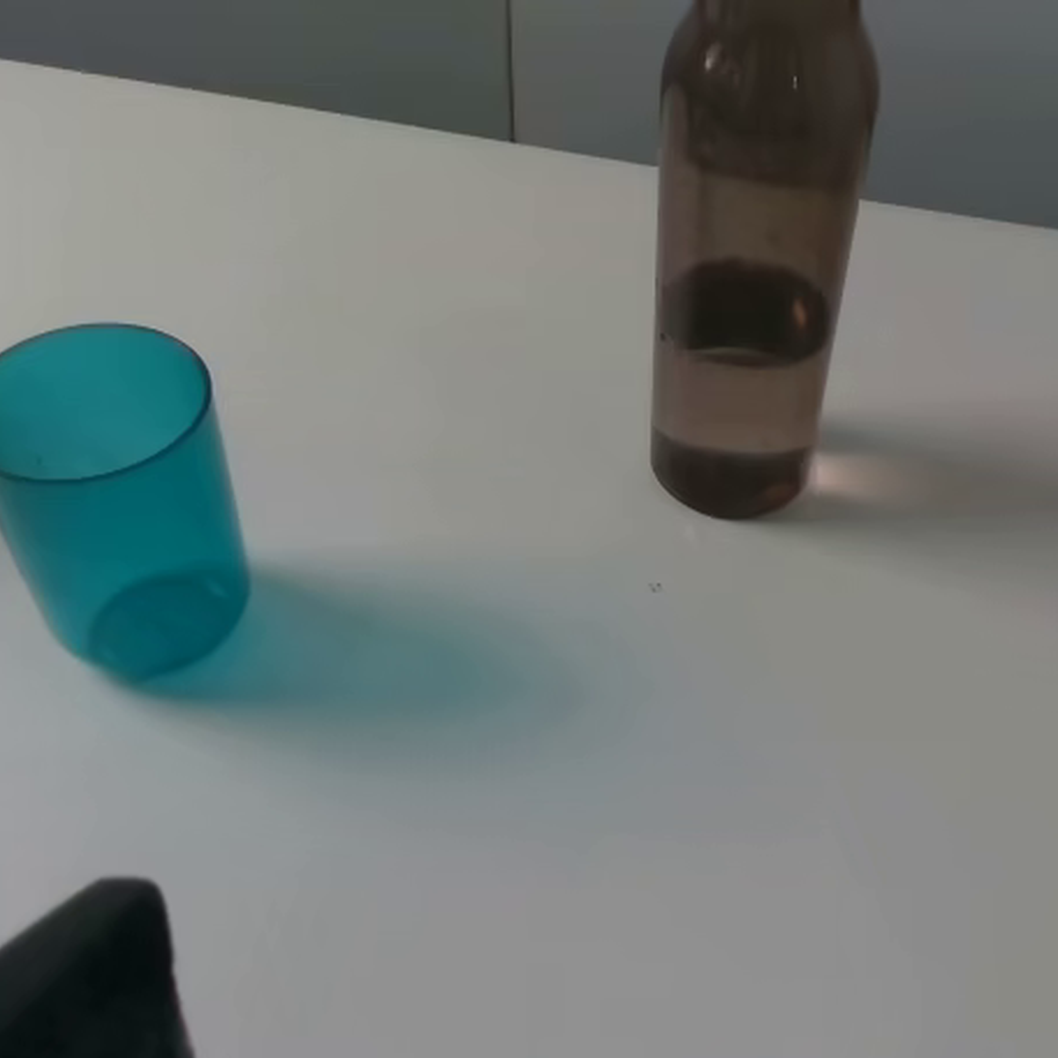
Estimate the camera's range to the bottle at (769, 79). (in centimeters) 39.2
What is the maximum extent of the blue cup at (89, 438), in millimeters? 109
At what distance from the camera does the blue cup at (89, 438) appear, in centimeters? 43.8
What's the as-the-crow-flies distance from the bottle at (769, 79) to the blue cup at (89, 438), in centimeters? 23.2
